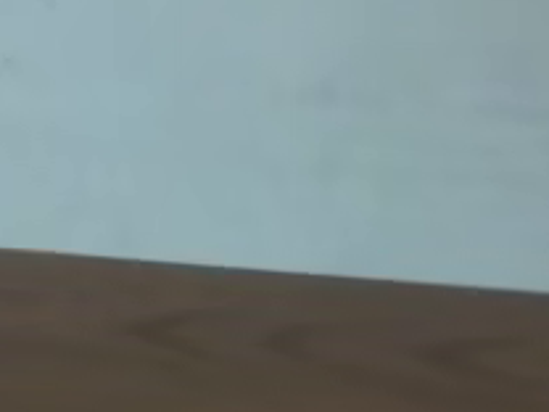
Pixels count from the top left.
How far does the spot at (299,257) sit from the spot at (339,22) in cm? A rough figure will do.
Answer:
18 centimetres
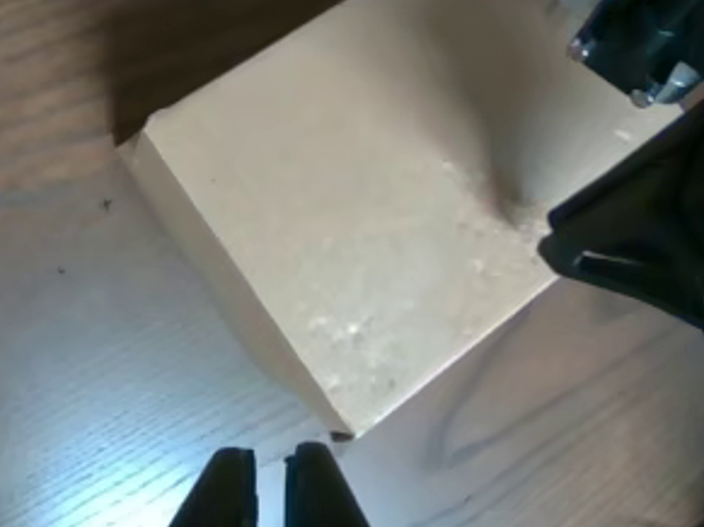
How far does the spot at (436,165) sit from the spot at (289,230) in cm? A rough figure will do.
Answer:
7 centimetres
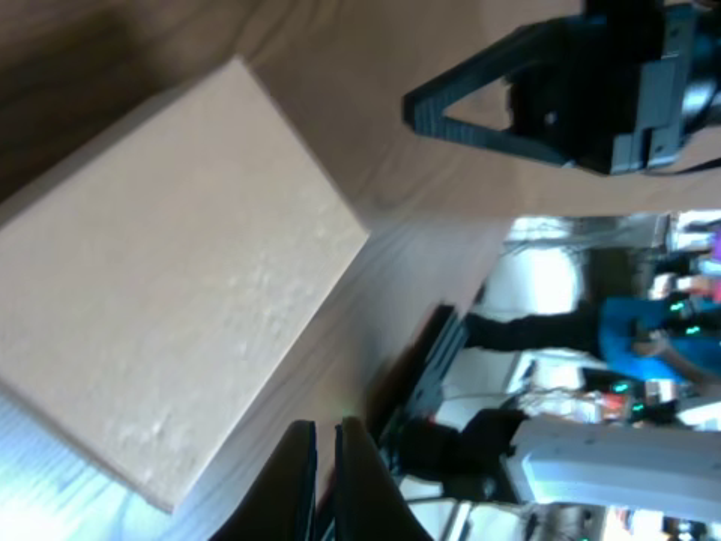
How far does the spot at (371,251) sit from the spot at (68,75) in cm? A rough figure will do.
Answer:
34 centimetres
